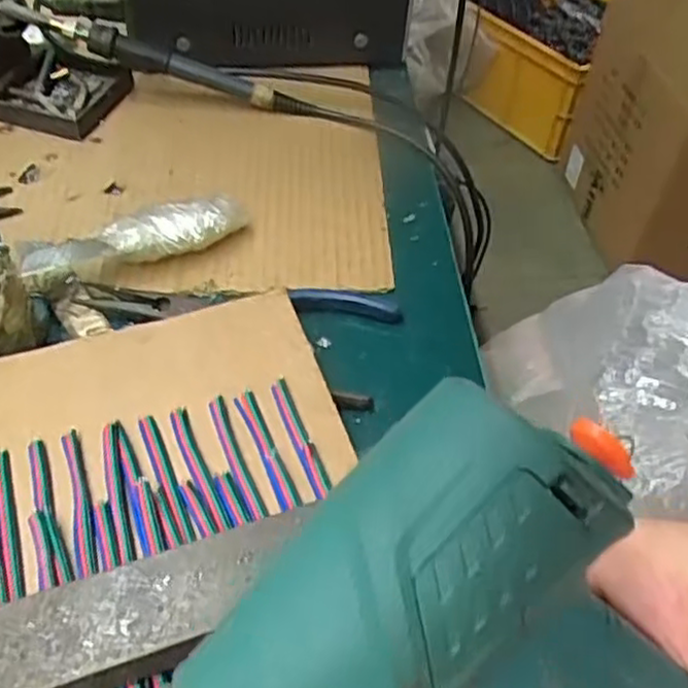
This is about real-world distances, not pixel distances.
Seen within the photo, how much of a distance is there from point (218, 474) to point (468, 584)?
0.505 feet

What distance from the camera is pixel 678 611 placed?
0.17m

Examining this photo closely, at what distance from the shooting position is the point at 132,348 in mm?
300

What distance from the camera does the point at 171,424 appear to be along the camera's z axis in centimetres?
27.6

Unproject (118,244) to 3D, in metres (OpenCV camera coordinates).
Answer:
(-0.112, -0.049, 0.363)

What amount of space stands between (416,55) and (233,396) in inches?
63.79

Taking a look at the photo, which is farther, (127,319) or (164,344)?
(127,319)

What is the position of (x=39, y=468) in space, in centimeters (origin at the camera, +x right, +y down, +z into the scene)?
(-10.9, 4.5, 26.1)

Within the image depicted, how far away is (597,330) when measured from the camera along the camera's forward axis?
0.64 m

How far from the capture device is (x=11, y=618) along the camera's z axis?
20.6cm

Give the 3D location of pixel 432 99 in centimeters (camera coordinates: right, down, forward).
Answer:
(20.7, -58.0, 177.0)

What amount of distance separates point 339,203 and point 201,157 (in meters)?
0.10

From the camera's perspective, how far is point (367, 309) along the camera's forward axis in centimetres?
36.6

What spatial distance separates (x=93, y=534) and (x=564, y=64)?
1.62 metres

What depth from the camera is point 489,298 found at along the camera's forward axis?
1.42m

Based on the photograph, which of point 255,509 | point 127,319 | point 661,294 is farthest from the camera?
point 661,294

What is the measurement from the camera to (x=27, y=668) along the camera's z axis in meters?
0.20

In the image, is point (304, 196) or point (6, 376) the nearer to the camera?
point (6, 376)

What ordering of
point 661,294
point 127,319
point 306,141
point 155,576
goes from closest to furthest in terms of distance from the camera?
point 155,576 < point 127,319 < point 306,141 < point 661,294

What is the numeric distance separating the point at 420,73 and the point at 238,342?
1.54 m

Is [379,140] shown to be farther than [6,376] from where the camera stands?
Yes

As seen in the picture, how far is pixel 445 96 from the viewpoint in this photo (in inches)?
71.10

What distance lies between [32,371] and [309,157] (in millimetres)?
228
